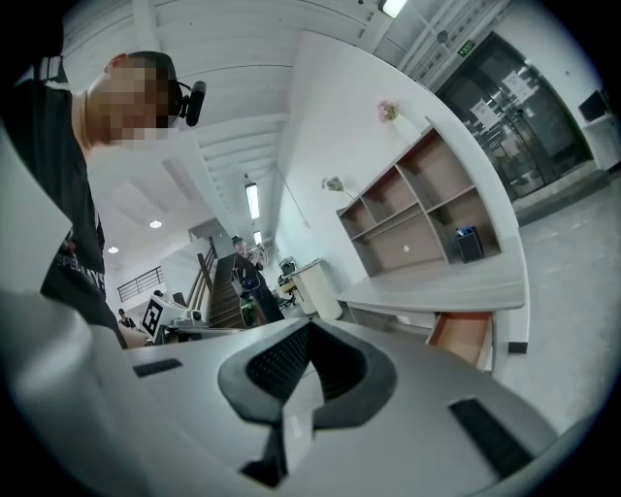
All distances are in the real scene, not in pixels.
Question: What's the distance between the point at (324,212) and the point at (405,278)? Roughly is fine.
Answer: about 1.1m

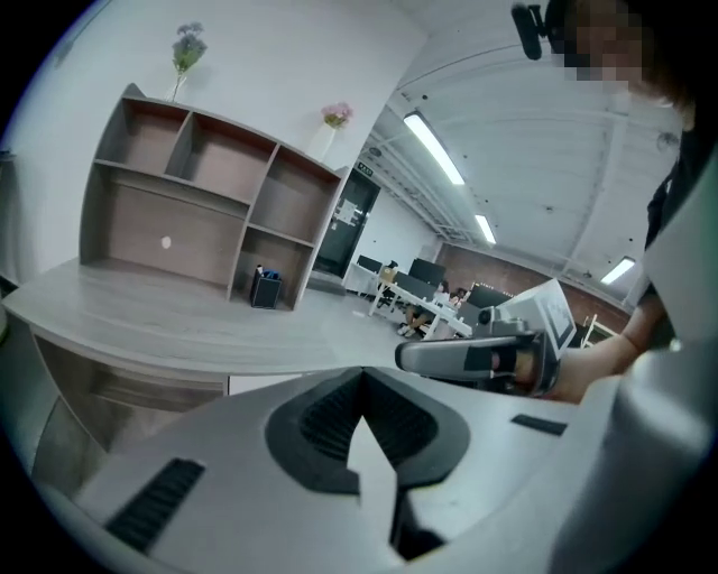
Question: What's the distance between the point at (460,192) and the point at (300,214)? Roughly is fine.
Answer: about 2.7m

